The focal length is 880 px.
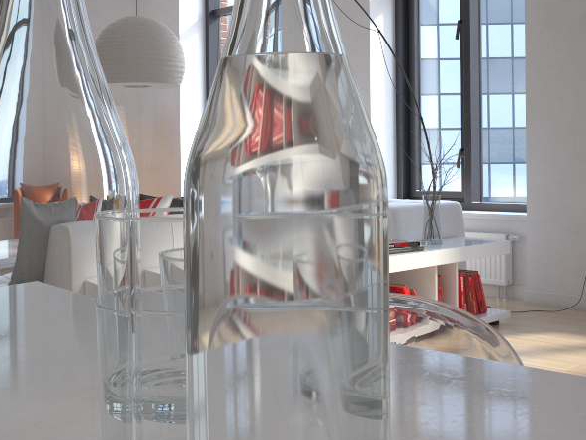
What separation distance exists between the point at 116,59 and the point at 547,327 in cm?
297

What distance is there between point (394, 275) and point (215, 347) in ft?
15.9

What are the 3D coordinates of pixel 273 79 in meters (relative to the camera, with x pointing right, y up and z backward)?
(-0.01, 0.04, -0.26)

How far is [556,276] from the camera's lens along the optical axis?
597 cm

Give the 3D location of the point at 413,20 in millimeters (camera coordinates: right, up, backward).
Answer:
(970, 1610, -7079)

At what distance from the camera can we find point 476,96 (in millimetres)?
6751

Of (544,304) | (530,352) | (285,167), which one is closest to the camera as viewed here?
(285,167)

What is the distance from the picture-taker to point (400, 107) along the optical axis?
23.4 feet

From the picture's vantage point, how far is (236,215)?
0.25m

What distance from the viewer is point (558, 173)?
5909 millimetres

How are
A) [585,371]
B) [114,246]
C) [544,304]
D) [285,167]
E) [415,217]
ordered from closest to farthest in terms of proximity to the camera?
[285,167], [114,246], [585,371], [415,217], [544,304]

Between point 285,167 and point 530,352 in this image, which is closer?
point 285,167

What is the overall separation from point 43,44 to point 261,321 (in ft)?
0.36

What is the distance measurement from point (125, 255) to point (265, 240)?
2.2 inches

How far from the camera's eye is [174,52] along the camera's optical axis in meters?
5.19

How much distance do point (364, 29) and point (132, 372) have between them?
6.81 m

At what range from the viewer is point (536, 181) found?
602 centimetres

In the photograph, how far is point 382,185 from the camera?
0.27 metres

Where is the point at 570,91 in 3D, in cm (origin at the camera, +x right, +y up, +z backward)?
(180, 84, -582)

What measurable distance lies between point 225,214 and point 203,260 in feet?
0.06

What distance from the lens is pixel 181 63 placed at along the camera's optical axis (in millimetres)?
5263

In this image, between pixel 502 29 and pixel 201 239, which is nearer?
pixel 201 239
